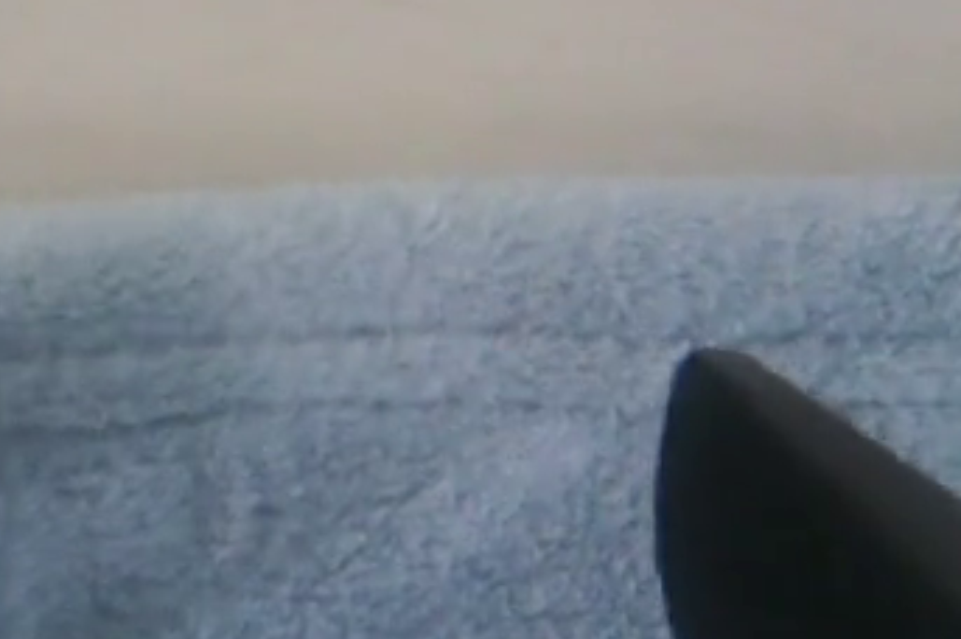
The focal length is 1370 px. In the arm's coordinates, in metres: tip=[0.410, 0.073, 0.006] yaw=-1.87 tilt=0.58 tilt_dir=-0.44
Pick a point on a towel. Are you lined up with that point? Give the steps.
Towel: pixel (309, 606)
Going straight down, the gripper lands at: (307, 513)
Gap right in the image ≈ 0.000 m
Gap up in the image ≈ -0.008 m
Image right, in the arm's axes = (cos(yaw), sin(yaw)) = (cos(-1.87), sin(-1.87)) = (-0.295, -0.956)
Image up, in the arm's axes = (-sin(yaw), cos(yaw)) = (0.956, -0.295)
Move = gap right × image right + gap up × image up = 0.000 × (-0.295, -0.956) + (-0.008) × (0.956, -0.295) = (-0.008, 0.002) m
Goal = tip + move = (0.410, 0.073) + (-0.008, 0.002) = (0.402, 0.075) m
Distance to move = √((-0.008)² + 0.002²) = 0.008 m
Lined up (within 0.02 m)? 0.008 < 0.02, so yes
